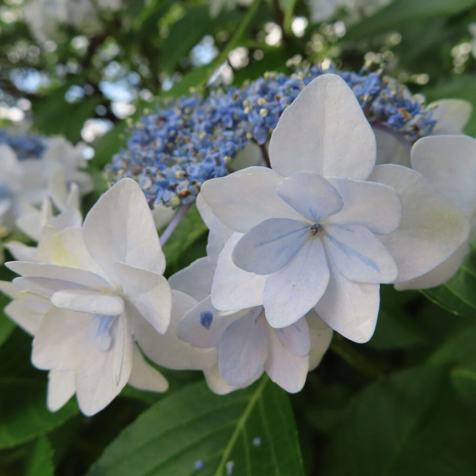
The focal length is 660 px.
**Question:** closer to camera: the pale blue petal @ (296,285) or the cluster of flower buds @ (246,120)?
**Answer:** The nearer one is the pale blue petal.

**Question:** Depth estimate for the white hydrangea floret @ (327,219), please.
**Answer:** 11.7 centimeters from the camera.

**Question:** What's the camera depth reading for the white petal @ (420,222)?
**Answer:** Approximately 11.7 centimeters.

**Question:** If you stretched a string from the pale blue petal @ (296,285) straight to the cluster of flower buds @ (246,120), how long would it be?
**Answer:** That's roughly 4.2 centimeters.

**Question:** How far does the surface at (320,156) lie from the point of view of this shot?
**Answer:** Estimated at 11.7 centimeters.

